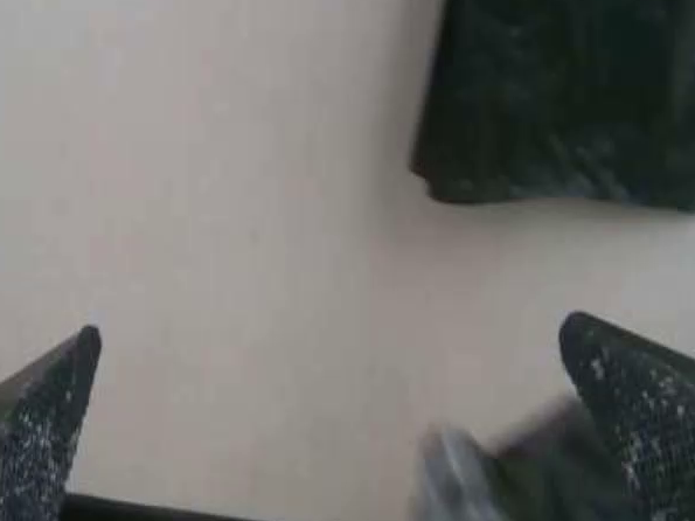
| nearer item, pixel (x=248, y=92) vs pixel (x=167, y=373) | pixel (x=248, y=92) |
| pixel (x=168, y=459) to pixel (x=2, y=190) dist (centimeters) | 27.7 |
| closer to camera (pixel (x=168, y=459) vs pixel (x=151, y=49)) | pixel (x=151, y=49) |
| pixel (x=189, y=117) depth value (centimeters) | 48.3 |
